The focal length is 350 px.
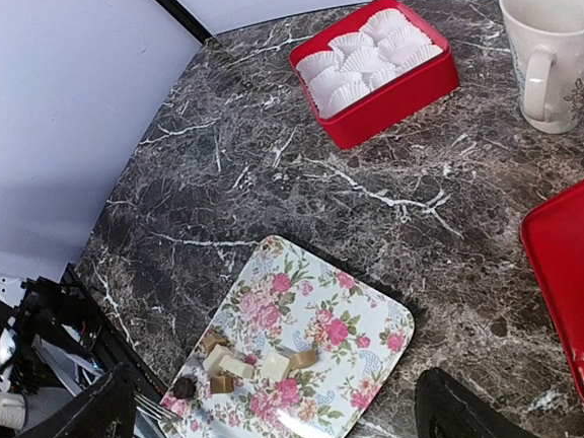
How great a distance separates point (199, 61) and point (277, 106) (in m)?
0.404

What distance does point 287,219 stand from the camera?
16.93 inches

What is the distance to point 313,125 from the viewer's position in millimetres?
476

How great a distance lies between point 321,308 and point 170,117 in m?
0.597

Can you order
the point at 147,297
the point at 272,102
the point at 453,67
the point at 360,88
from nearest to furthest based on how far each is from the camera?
the point at 453,67 < the point at 360,88 < the point at 147,297 < the point at 272,102

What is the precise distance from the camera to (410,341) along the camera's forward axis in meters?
0.278

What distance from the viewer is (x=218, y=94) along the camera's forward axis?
664 millimetres

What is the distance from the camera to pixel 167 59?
0.830m

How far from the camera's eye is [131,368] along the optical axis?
0.469m

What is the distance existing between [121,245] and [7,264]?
32.9cm

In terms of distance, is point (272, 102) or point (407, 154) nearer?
point (407, 154)

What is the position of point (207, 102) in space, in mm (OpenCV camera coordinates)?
(-172, -238, 671)

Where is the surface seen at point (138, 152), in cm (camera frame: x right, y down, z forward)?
(-36.5, -15.9, 76.4)

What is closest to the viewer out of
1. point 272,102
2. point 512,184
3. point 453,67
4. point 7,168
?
point 512,184

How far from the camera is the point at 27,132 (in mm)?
606

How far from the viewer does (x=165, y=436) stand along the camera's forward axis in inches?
14.90

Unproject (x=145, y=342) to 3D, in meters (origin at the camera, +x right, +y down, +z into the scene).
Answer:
(-0.222, 0.190, 0.477)

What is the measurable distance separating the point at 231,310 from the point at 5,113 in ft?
2.189

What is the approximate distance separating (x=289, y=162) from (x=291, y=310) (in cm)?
20.3

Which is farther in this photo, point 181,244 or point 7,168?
point 7,168

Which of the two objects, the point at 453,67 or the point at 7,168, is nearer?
the point at 453,67

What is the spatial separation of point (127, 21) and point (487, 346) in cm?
96.5

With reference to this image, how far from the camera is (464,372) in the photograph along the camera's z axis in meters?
0.253
